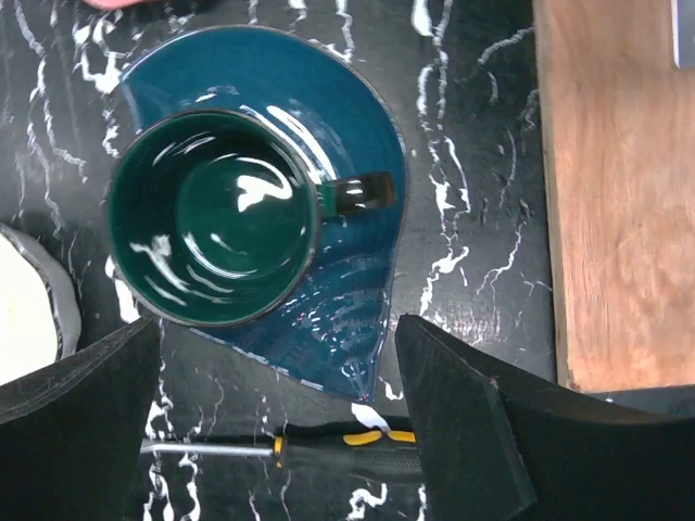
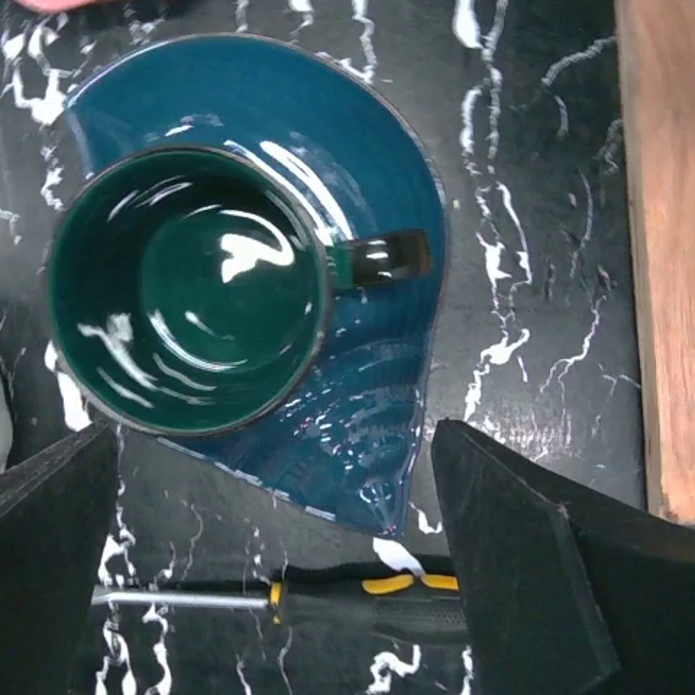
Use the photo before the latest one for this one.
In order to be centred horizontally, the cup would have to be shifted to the right.
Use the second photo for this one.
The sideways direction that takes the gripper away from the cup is right.
